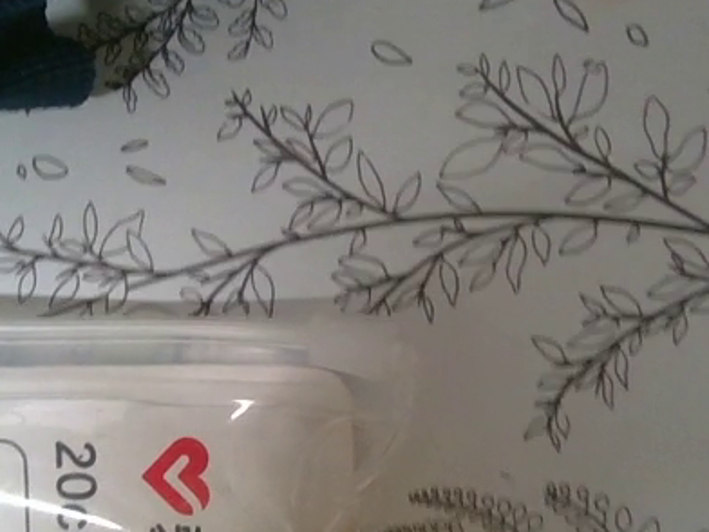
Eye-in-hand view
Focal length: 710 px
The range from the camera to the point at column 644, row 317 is 9.6 cm.
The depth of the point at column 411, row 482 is 9.6 cm.
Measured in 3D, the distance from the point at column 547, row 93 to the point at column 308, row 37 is 3.3 cm.
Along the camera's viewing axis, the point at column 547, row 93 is 9.8 cm out.
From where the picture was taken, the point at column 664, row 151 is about 9.7 cm away.
